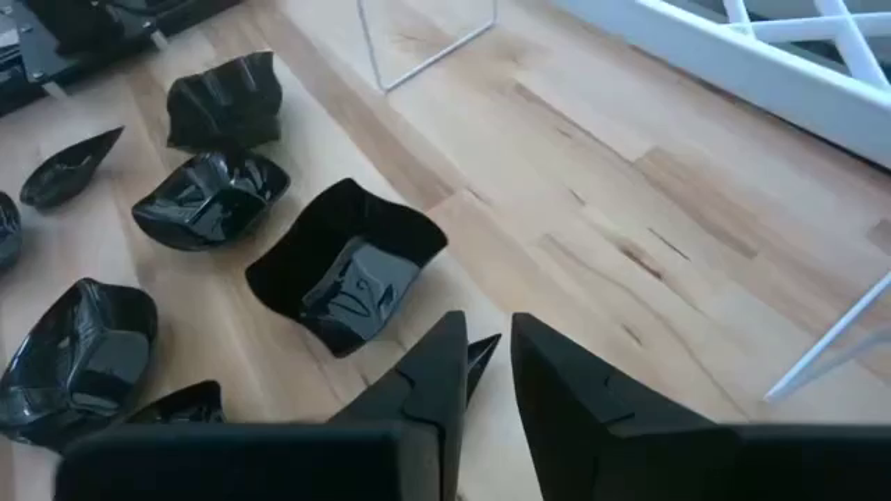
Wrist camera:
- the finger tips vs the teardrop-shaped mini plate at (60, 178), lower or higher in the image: lower
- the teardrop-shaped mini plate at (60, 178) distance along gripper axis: 239 millimeters
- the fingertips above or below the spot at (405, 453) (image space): above
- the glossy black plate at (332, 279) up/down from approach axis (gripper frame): down: 48 millimeters
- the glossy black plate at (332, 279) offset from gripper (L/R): left: 76 millimeters
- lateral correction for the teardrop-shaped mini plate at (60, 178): left
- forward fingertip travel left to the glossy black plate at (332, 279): 140 millimeters
